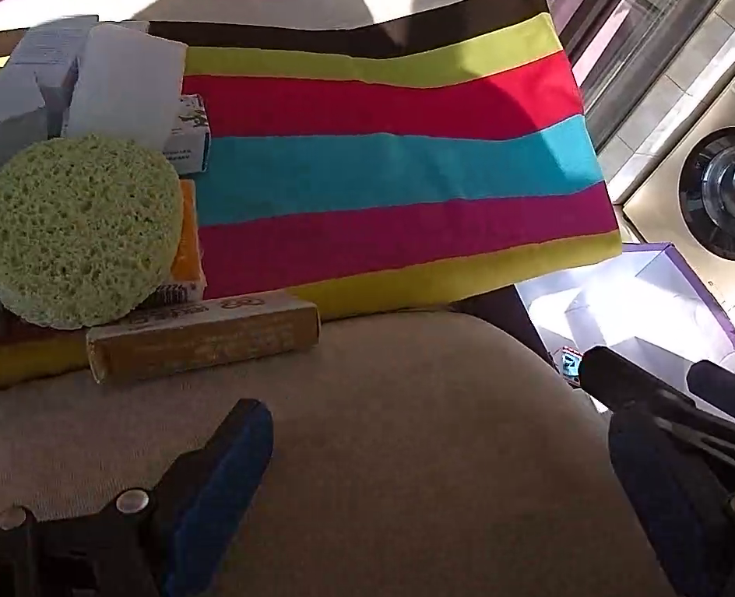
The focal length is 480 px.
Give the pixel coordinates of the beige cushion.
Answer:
(436, 567)

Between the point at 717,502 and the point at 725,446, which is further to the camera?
the point at 725,446

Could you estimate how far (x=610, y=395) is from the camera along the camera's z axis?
160mm

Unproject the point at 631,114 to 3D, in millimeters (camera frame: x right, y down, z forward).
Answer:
(916, -654, 1428)

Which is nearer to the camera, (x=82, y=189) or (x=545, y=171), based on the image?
(x=82, y=189)

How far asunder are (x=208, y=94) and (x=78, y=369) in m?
0.192

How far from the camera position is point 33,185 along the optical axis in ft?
0.445

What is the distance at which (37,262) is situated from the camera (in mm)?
126

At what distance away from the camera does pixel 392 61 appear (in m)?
0.380

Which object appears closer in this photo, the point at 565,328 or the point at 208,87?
the point at 208,87

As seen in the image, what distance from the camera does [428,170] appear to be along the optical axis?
0.996 feet

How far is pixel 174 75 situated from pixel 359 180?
12.4 cm

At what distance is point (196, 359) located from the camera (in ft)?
0.504

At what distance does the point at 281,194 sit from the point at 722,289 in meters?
1.746

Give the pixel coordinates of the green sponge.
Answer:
(78, 233)

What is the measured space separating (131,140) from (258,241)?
7.9 cm

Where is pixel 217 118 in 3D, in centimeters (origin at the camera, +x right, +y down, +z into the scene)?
(-9.1, -10.3, 26.1)

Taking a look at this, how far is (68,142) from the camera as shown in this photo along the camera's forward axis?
14.9 centimetres

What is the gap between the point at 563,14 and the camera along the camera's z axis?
3.235 ft
